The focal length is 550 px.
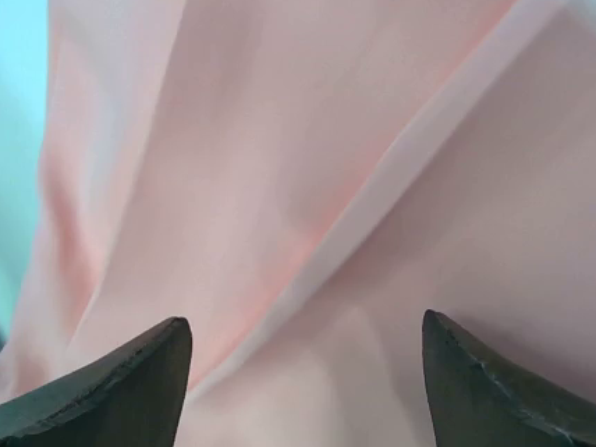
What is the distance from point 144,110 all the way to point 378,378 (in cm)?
14.4

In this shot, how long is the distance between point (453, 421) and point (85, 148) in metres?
0.222

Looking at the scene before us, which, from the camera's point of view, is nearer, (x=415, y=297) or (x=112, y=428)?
(x=112, y=428)

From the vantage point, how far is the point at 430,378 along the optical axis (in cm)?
13.5

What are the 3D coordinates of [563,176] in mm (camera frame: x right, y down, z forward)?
(74, -13, 150)

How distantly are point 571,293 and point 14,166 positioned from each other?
0.298m

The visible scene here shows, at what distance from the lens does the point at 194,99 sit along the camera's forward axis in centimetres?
21.8

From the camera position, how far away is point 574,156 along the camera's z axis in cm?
14.7

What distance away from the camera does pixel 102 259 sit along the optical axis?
0.270m

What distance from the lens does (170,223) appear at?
0.783 ft

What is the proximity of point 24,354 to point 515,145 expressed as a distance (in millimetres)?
323

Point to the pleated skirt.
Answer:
(336,169)

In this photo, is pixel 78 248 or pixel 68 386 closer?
pixel 68 386

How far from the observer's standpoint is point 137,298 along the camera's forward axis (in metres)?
0.263

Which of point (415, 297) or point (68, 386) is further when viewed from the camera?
point (415, 297)

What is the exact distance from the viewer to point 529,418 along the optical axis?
0.247 ft

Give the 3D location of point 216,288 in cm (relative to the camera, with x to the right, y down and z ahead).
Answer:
(-3.3, 2.7, 22.7)

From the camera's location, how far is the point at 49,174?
291 millimetres
